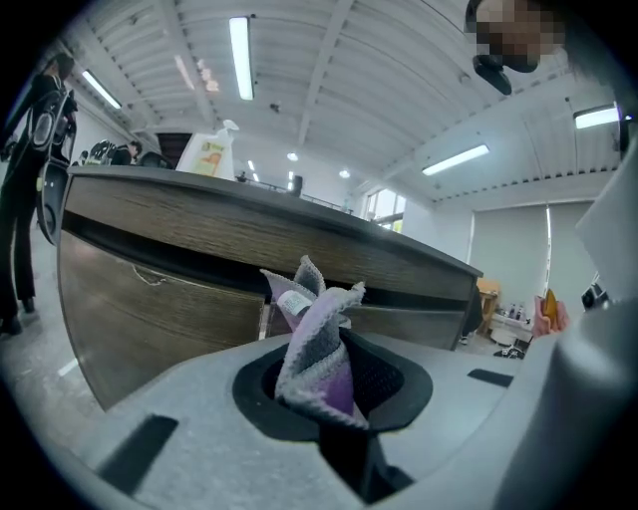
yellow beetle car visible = No.
